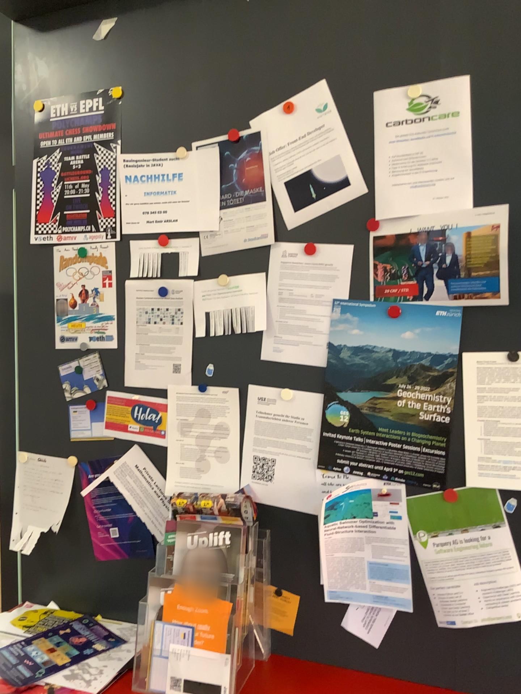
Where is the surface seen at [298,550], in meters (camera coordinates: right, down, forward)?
(0.10, 0.52, 1.43)

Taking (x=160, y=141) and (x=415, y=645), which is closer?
(x=415, y=645)

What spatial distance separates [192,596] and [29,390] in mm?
1239

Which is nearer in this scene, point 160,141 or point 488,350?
point 488,350

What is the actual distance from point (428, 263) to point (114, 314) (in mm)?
858

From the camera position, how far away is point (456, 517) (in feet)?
4.23

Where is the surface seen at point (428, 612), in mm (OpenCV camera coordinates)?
(385, 621, 1313)

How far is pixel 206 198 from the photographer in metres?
1.51

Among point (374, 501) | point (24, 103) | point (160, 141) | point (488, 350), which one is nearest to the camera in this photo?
point (488, 350)

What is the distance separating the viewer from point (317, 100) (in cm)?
139

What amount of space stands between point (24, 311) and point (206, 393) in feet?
3.56

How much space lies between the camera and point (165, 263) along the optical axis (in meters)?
1.55

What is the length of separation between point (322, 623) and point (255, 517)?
0.30 m

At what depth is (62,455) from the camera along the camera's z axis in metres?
1.72

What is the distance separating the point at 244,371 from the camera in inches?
58.0

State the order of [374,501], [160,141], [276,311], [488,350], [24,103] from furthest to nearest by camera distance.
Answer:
1. [24,103]
2. [160,141]
3. [276,311]
4. [374,501]
5. [488,350]

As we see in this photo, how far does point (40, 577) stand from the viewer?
1.72 meters

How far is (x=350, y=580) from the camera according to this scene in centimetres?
138

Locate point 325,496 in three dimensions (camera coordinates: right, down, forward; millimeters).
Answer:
(159, 376, 1386)

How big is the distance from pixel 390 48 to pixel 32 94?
1.06 metres

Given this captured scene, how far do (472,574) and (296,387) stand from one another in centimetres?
57

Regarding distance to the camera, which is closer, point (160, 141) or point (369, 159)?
point (369, 159)

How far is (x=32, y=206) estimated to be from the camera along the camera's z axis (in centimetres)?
177
